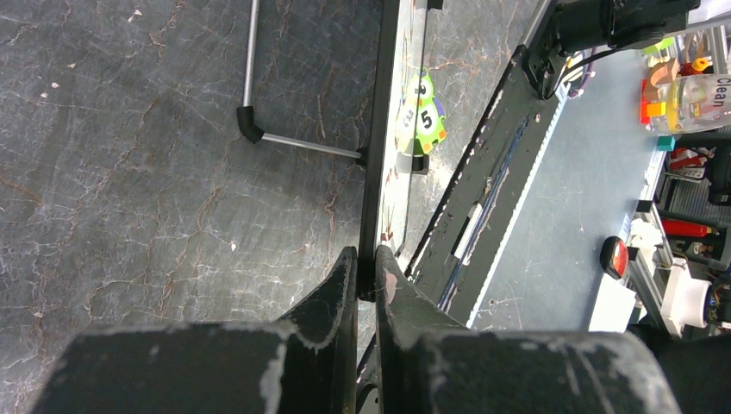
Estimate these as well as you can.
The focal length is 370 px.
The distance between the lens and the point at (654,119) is 30.3 inches.
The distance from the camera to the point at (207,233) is 9.7 inches.
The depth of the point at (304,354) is 1.6 inches.
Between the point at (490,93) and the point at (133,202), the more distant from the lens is the point at (490,93).
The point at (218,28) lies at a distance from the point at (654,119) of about 34.4 inches.
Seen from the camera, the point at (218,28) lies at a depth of 9.5 inches.
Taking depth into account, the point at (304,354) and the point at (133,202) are 8.8 inches apart.
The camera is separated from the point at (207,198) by 9.7 inches.
